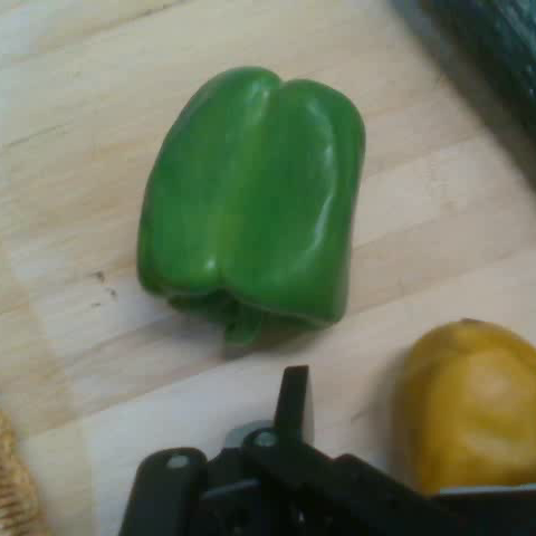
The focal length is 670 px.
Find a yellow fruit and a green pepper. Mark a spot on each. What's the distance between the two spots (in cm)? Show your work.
Yellow fruit: pixel (485, 407), depth ≈ 18.5 cm
Green pepper: pixel (254, 200), depth ≈ 19.6 cm
Difference in the image plane ≈ 8.6 cm
Depth difference = 19.6 - 18.5 = 1.1 cm
Distance = √(difference in the image plane² + depth difference²) = √(8.6² + 1.1²) = 8.7 cm
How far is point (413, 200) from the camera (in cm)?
25.3
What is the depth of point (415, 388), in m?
0.198
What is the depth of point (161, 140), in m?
0.261
